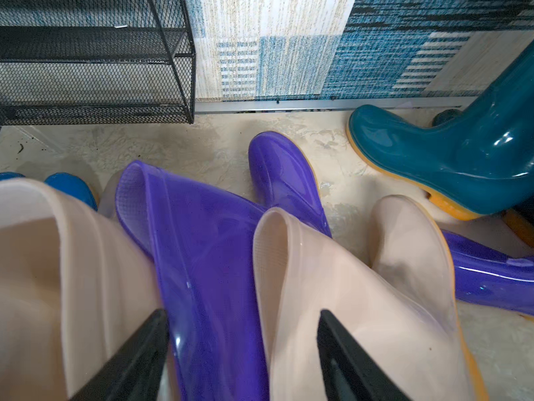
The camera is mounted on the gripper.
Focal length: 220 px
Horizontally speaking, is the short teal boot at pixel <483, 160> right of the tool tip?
Yes
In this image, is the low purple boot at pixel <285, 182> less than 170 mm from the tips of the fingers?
No
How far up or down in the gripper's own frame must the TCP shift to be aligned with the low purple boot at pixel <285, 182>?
Down: 32 mm
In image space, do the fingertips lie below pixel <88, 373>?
No
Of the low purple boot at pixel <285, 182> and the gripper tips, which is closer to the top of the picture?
The low purple boot at pixel <285, 182>
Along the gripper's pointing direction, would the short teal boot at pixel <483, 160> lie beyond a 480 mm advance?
No
